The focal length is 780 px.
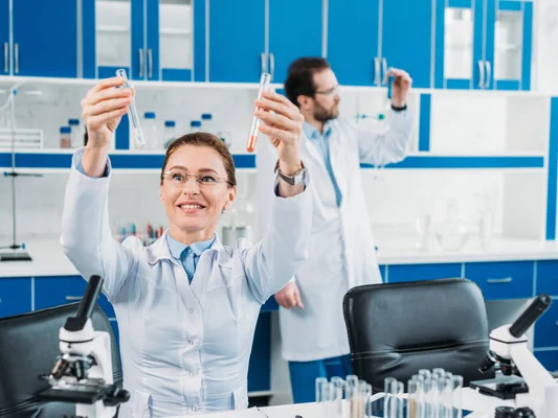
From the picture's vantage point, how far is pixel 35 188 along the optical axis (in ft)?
12.8

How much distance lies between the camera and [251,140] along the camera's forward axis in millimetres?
1601

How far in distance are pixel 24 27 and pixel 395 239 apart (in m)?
2.06

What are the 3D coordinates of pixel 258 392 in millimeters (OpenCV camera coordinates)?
(-96, 846, 3605)

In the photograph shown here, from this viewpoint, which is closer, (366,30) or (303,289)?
(303,289)

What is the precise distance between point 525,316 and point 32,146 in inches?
110

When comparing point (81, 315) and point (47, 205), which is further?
point (47, 205)

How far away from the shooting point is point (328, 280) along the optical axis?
303 centimetres

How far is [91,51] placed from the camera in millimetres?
3514

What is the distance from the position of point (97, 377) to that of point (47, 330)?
1.84 ft

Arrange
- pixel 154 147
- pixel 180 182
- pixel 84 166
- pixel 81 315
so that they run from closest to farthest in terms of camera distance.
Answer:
pixel 81 315 < pixel 84 166 < pixel 180 182 < pixel 154 147

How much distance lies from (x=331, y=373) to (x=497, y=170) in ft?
5.22

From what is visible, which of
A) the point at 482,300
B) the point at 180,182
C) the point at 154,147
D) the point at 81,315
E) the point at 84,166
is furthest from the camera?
the point at 154,147

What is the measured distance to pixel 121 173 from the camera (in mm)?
3900

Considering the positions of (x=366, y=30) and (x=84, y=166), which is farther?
(x=366, y=30)

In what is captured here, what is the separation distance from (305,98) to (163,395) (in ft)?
5.25

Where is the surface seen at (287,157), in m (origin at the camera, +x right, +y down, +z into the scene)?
(0.02, -0.10, 1.52)

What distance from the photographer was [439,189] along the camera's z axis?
4.43m

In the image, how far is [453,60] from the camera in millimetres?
3993

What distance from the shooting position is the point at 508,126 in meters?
4.33

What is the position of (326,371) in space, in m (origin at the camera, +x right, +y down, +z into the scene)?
(0.19, 0.65, 3.11)

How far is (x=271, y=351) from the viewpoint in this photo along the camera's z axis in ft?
11.9

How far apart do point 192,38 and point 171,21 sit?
12 cm
